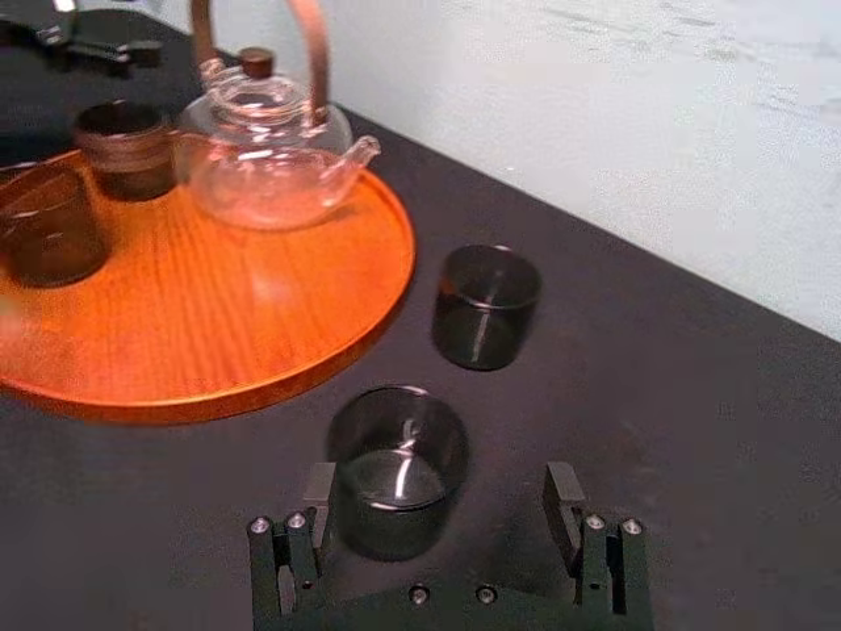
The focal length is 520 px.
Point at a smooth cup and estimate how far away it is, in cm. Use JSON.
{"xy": [398, 441], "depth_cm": 28.4}
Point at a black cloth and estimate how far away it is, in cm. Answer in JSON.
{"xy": [690, 404], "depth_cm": 34.5}
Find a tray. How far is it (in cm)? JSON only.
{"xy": [205, 321], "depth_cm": 34.4}
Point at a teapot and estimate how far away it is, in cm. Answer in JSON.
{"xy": [270, 158], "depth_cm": 38.4}
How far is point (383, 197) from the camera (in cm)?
46.6
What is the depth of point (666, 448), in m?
0.317
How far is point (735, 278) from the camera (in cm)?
44.9
